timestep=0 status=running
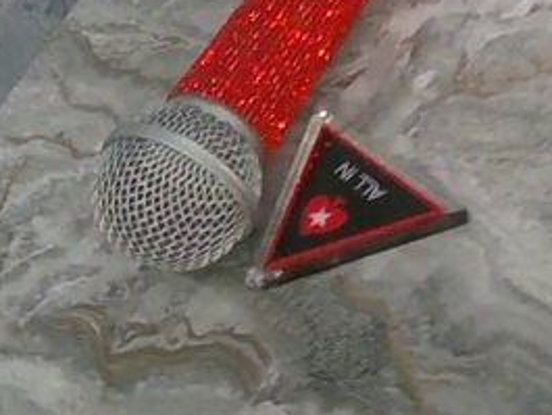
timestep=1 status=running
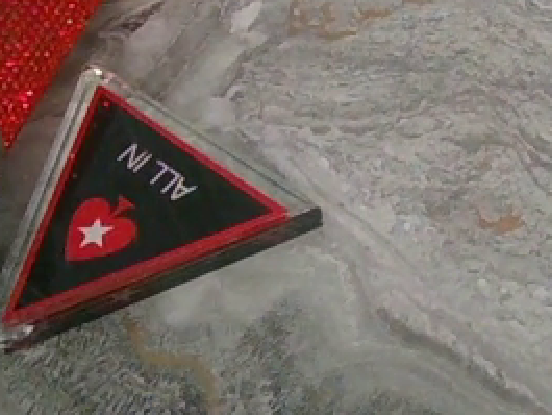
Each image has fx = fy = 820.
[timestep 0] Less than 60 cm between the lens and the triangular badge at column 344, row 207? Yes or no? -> yes
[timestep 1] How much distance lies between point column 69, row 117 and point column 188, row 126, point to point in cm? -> 2.7 cm
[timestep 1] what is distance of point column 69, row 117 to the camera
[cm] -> 19.0 cm
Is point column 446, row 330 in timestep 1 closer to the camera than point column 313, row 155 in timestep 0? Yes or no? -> yes
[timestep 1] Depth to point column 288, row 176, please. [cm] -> 18.4 cm
